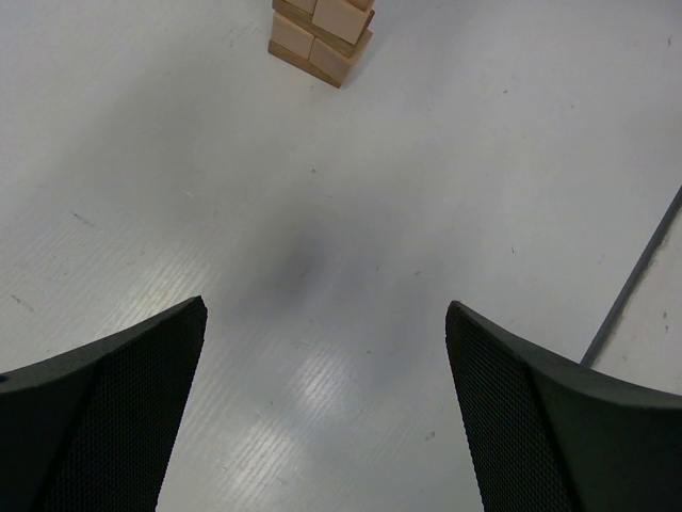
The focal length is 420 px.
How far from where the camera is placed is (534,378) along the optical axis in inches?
3.23

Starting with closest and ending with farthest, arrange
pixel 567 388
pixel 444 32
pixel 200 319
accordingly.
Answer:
1. pixel 567 388
2. pixel 200 319
3. pixel 444 32

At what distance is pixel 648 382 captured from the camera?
14.55 inches

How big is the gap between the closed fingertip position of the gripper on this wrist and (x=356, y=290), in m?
0.17

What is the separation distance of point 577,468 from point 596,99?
41.0 centimetres

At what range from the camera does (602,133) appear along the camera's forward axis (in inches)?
14.87

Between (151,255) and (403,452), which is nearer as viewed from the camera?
(151,255)

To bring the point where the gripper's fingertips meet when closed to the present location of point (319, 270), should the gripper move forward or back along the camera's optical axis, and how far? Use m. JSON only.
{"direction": "forward", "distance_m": 0.162}

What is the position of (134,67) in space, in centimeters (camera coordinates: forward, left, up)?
(28.8, 14.3, 13.3)

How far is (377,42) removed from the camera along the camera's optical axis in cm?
33.1

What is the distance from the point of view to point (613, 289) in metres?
0.37

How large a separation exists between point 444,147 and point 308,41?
0.14 meters

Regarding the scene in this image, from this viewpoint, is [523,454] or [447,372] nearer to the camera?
[523,454]

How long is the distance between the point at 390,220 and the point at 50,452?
277 millimetres

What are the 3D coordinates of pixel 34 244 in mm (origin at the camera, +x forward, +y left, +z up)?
(269, 199, 9)

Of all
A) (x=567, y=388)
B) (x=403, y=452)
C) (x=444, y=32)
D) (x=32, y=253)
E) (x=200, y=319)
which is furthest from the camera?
(x=444, y=32)

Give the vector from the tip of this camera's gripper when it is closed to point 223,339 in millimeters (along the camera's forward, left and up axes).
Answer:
(144, 76, -39)

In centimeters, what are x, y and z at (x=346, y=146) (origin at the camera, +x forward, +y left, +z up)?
(32.0, -0.6, 8.6)

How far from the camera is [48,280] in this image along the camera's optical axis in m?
0.27

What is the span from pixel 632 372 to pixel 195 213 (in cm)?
39.2

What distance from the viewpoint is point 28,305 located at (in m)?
0.27

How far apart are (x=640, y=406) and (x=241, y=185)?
279mm

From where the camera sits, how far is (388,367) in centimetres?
32.0

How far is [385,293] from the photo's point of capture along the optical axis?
32.2 centimetres

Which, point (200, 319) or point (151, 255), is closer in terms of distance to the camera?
point (200, 319)

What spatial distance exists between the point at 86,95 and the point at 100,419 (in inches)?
10.67

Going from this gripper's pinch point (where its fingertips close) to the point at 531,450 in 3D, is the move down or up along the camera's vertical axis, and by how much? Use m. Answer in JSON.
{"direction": "down", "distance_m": 0.021}
